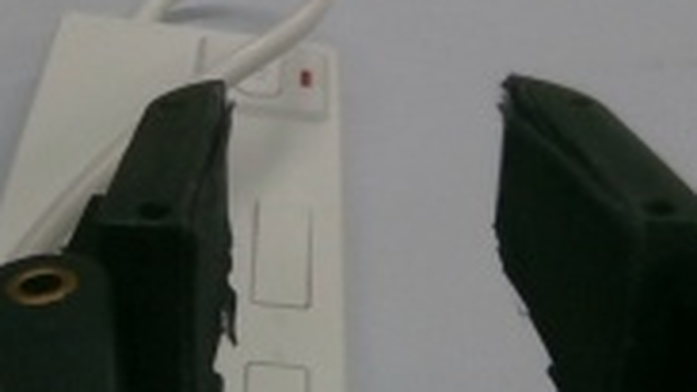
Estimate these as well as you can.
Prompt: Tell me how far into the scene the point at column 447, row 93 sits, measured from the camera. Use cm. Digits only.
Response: 28.7

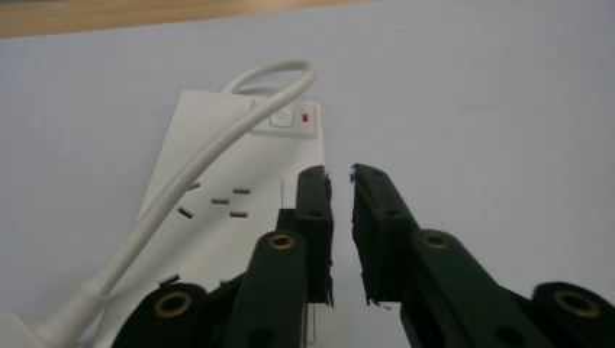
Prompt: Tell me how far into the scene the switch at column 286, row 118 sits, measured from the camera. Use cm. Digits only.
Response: 18.0

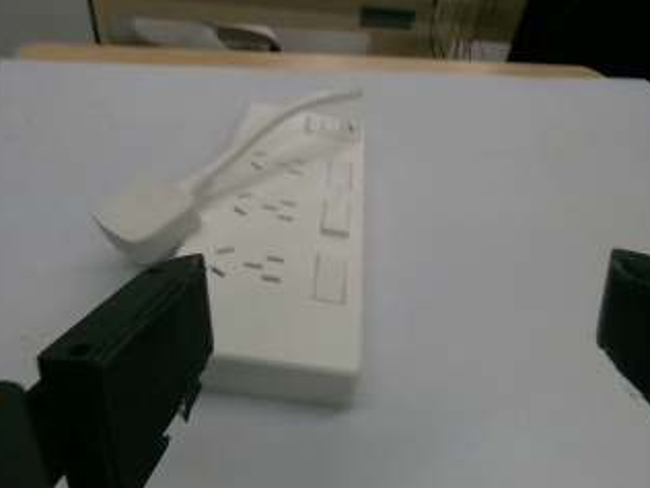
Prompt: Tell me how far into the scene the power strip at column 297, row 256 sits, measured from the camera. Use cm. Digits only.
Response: 21.6

